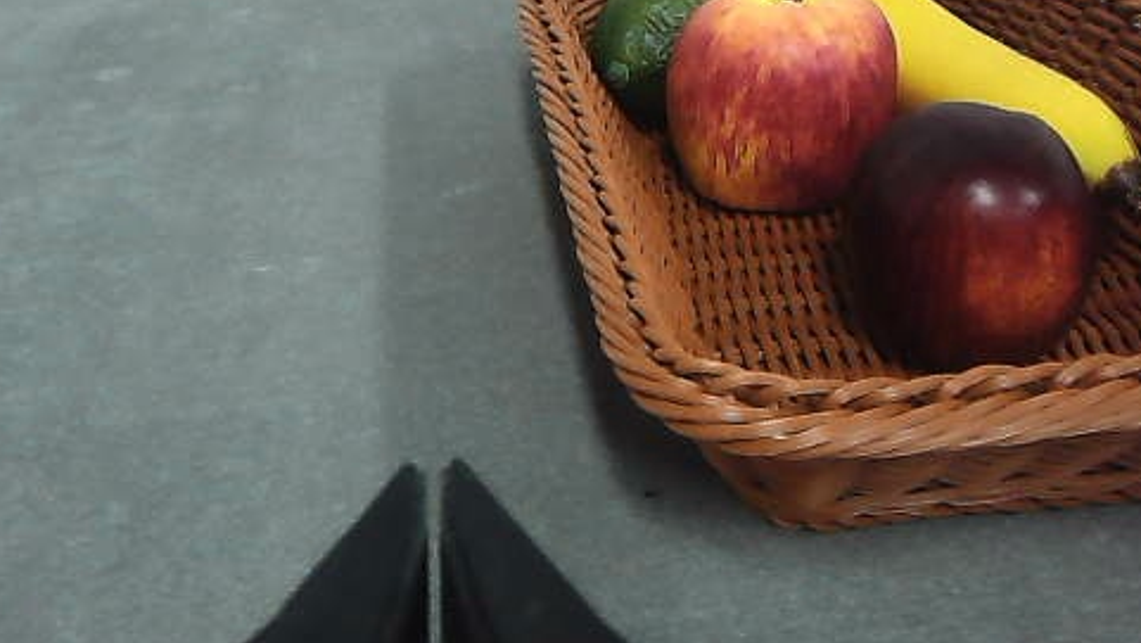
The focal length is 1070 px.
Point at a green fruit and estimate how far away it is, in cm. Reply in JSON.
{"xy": [641, 20], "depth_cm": 38.2}
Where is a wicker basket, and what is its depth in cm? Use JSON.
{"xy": [727, 328], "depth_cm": 30.7}
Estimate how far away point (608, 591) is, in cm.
24.9
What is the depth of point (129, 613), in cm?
25.8
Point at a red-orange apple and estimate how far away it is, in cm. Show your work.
Position in the image: (783, 69)
Edges: (667, 93), (895, 93)
Size in pixels = 895 - 667 = 228 px
True size ~ 6.7 cm
Distance from the camera = focal length * true size / size in pixels = 1070 * 6.7 / 228 = 31.4 cm
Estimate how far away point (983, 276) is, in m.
0.25
